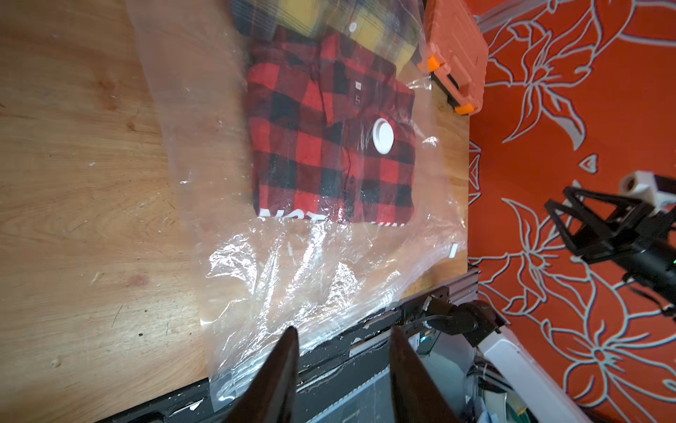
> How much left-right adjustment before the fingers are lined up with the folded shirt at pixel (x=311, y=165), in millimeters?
41 mm left
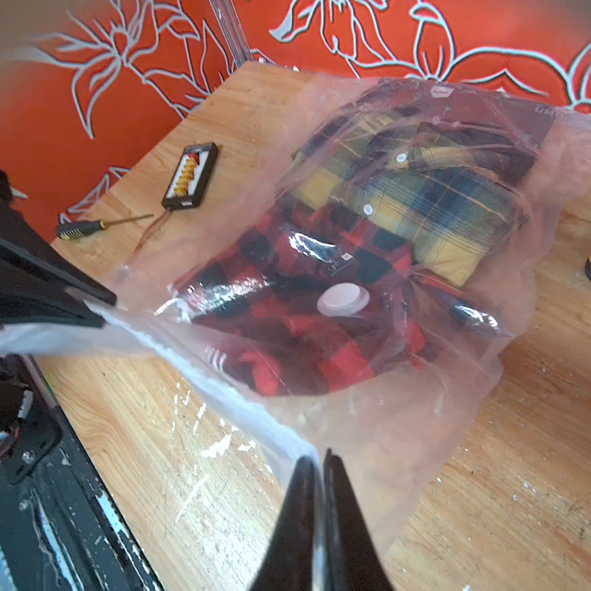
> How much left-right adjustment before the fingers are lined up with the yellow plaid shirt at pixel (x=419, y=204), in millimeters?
107 mm right
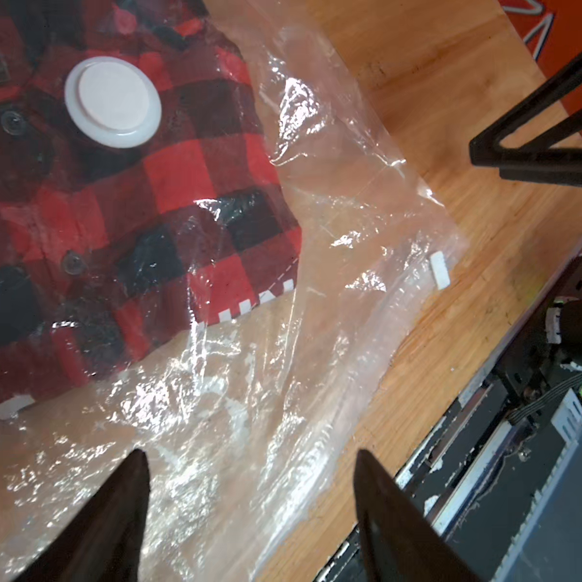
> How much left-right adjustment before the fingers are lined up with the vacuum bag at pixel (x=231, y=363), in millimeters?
12 mm left
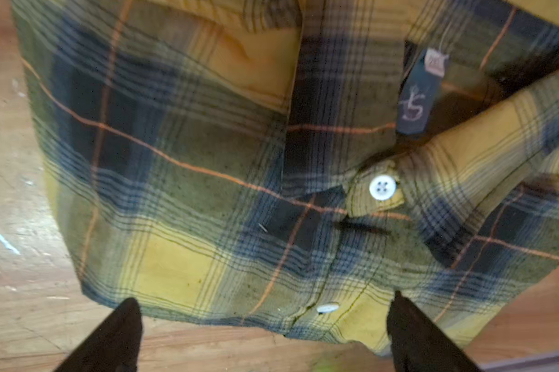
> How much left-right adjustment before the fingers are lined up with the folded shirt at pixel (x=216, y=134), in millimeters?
25 mm left
